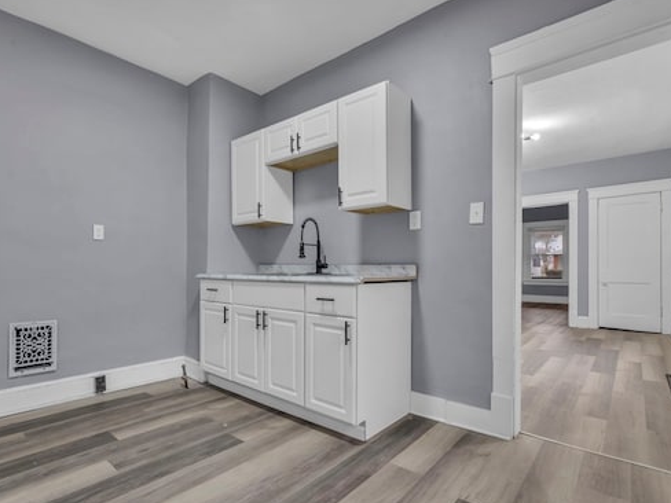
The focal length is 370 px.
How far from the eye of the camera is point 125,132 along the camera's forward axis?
2918 mm

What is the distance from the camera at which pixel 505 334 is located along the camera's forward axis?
79.4 inches

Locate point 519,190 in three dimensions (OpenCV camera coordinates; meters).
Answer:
(1.00, -0.33, 2.06)

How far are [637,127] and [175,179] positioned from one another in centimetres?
522

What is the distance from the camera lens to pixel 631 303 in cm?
541

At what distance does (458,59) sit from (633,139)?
4.11 metres

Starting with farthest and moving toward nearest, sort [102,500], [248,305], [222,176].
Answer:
[222,176] > [248,305] > [102,500]

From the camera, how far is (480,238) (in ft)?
7.02

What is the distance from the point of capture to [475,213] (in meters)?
2.16

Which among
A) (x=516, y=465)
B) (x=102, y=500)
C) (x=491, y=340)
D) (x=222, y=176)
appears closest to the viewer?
(x=102, y=500)

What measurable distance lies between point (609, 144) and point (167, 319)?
5.91 m

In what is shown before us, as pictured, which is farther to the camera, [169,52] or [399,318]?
[169,52]

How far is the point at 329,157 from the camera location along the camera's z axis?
9.33 ft

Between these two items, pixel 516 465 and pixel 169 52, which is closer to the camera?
pixel 516 465

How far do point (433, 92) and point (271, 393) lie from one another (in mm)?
2174

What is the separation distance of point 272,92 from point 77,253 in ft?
6.99

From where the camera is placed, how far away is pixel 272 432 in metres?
2.08

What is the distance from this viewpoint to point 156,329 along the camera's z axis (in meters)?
3.02

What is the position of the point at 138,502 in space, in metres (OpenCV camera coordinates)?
(-0.79, 1.01, 1.42)

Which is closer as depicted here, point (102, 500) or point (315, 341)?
point (102, 500)

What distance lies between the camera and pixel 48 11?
2.39 metres

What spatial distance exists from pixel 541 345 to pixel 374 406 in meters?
3.26

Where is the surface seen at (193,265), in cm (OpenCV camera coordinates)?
(-126, 13, 320)
